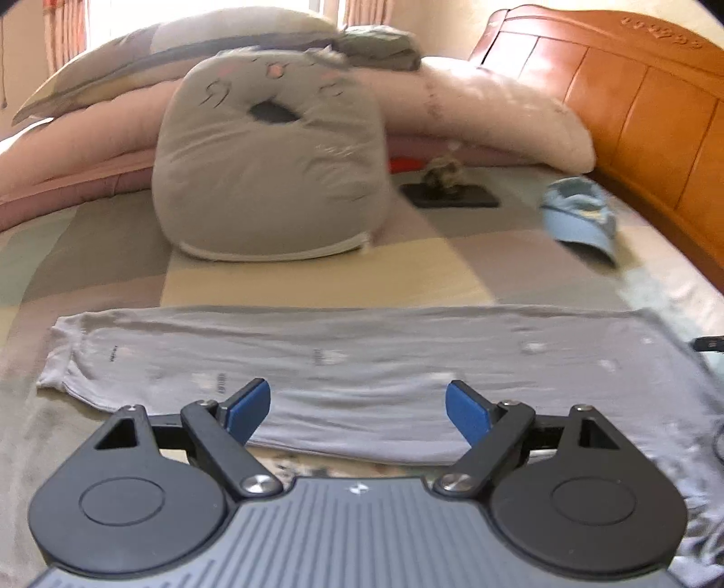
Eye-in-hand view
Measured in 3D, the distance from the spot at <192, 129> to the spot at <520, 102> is 0.688 m.
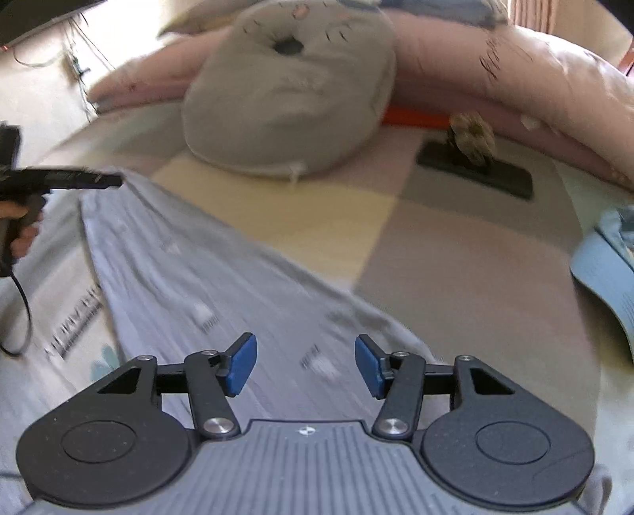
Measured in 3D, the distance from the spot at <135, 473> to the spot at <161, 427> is 0.015 m.
